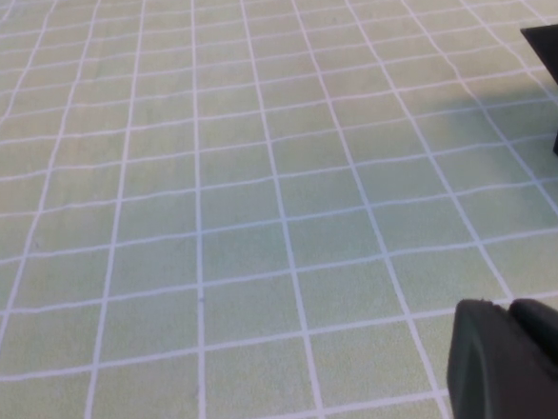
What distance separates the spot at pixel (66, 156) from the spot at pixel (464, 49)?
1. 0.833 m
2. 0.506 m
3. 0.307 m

3

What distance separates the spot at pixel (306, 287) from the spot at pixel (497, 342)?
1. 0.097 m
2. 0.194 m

2

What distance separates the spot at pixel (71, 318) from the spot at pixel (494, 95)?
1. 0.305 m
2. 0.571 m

1

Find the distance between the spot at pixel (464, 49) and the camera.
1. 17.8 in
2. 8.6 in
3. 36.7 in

1

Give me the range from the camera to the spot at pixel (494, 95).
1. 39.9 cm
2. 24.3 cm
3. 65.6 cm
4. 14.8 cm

1

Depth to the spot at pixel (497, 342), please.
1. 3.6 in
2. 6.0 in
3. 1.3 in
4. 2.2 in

1

